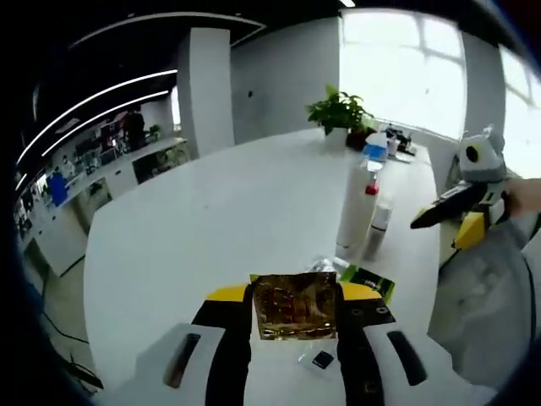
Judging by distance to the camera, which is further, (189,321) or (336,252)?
(336,252)

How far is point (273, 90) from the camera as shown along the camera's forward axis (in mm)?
2473

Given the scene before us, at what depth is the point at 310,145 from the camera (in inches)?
42.23

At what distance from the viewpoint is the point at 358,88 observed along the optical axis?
6.003 ft

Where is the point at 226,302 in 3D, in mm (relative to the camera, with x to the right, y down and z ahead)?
(-32, 49, 81)

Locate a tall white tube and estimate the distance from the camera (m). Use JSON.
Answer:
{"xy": [354, 212], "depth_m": 0.263}

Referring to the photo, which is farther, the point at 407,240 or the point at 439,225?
the point at 439,225

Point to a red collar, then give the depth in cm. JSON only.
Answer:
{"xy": [372, 189], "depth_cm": 28.1}

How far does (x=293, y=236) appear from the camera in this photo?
15.01 inches

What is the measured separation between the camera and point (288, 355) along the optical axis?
0.179m

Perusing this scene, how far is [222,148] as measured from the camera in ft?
8.827

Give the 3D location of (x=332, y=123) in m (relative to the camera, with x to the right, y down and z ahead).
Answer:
(0.247, -0.470, 0.896)

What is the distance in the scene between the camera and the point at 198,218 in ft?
1.452

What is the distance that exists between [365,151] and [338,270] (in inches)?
28.85

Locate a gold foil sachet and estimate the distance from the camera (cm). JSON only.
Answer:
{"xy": [296, 312], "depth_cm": 10.5}

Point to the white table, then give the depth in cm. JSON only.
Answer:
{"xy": [212, 220], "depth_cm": 43.5}

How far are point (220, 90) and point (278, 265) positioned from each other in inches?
110.52

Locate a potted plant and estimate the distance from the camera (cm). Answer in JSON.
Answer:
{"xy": [338, 111], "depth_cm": 89.1}

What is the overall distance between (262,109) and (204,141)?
1159mm

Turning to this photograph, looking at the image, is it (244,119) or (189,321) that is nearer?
(189,321)

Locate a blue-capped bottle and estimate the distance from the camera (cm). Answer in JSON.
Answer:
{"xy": [376, 152], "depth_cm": 80.1}

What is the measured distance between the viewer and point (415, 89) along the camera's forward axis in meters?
1.388

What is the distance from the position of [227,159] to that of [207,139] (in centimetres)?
193.7
